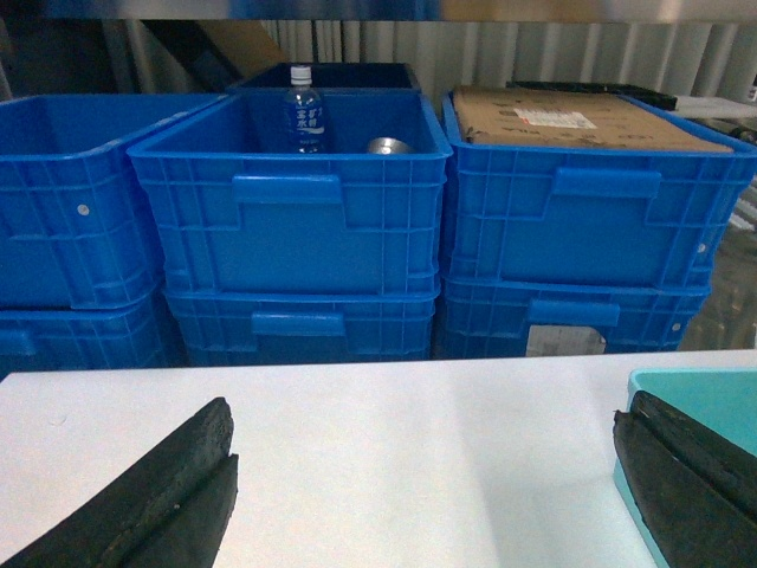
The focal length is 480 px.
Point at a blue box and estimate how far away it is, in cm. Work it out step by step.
Location: (256, 218)
Opposite edges: (147, 192), (441, 192)
Size in pixels = 441 - 147 = 294 px
Actual size ≈ 28.8 cm
Distance = focal length × actual size / size in pixels = 480 × 28.8 / 294 = 47.0 cm
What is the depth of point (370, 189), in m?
0.47
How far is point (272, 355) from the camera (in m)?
0.57
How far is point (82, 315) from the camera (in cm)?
49.4
